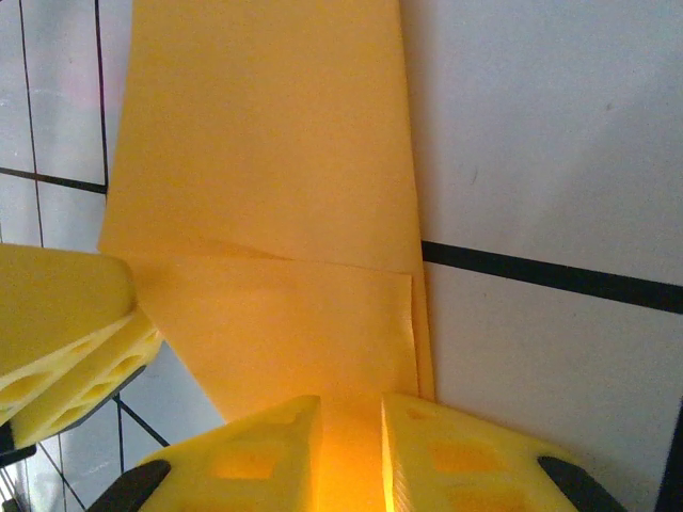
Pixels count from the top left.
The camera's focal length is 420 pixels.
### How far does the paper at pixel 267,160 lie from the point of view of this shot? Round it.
About 11 cm

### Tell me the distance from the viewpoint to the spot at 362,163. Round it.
About 9 cm

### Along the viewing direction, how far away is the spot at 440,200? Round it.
About 8 cm

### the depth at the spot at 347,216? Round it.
About 9 cm

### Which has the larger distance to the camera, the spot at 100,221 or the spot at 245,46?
The spot at 100,221

